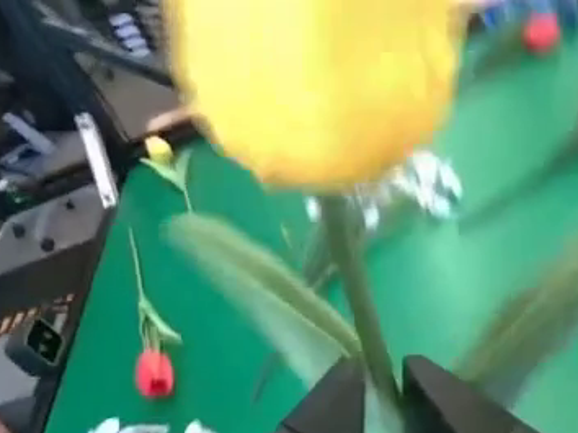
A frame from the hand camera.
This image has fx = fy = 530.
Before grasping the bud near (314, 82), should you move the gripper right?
Nope
